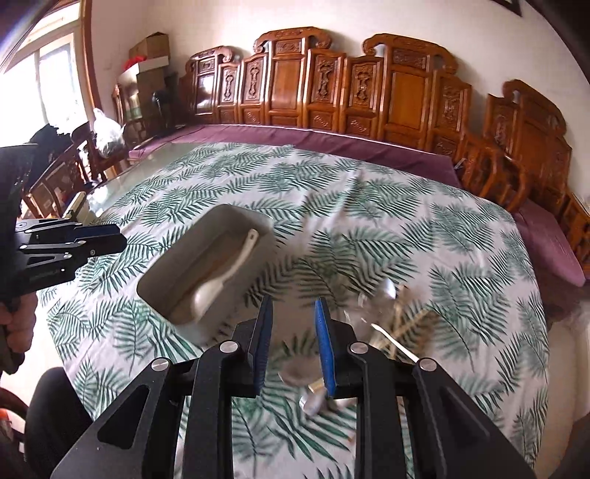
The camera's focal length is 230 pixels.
Operator: Pixel (323, 126) vs pixel (103, 292), which is nearer the lens?
Robot: Pixel (103, 292)
Operator: closest to cam between pixel (360, 353) and pixel (438, 294)?
Robot: Pixel (360, 353)
Operator: depth from camera for pixel (375, 310)
Robot: About 28.1 cm
Operator: So which is further, pixel (360, 200) or pixel (425, 277)?
Robot: Pixel (360, 200)
Operator: If I drew a straight line from pixel (425, 277) to pixel (103, 292), how long would it be?
Robot: About 55.9 cm
Operator: Pixel (360, 353) to pixel (323, 126), how far?
Robot: About 132.9 cm
